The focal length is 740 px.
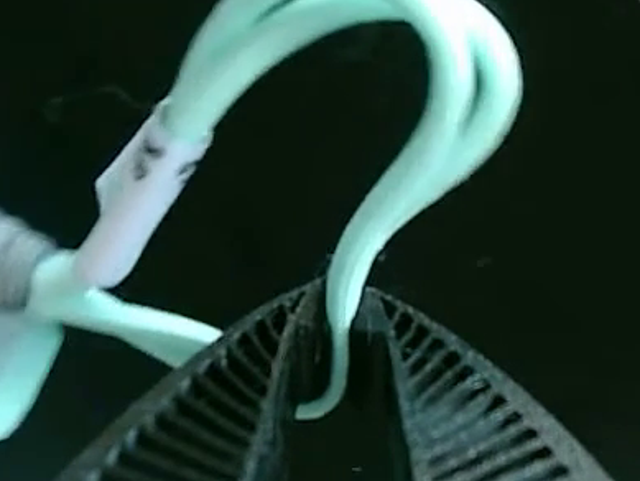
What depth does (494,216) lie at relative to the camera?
1.285 ft

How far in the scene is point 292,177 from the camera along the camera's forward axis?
402mm

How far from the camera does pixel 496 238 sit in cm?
38.6

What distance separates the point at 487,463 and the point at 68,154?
1.175ft

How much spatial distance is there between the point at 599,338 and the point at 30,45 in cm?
35.2

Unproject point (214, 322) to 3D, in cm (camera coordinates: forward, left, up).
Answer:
(36.7, 5.0, -3.9)

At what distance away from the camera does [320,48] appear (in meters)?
0.440

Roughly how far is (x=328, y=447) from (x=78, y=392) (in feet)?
0.381

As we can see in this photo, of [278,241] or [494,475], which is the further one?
[278,241]

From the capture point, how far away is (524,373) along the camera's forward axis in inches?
13.96

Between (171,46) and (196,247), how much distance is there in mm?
131

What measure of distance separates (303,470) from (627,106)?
275mm

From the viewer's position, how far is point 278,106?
422 mm

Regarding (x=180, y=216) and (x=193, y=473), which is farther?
(x=180, y=216)

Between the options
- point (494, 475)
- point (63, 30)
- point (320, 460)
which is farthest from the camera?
point (63, 30)

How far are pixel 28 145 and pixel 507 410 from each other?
1.192 feet

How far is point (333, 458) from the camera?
1.102ft

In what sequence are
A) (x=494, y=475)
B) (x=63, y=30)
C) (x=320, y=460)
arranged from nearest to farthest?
1. (x=494, y=475)
2. (x=320, y=460)
3. (x=63, y=30)

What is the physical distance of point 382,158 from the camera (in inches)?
16.00

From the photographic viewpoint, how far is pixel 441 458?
9.3 centimetres

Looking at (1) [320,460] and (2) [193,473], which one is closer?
(2) [193,473]

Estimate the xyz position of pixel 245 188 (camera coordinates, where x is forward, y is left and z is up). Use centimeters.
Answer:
(39.9, 3.9, 2.8)

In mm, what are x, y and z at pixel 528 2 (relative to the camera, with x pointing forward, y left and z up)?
(458, -133, 152)
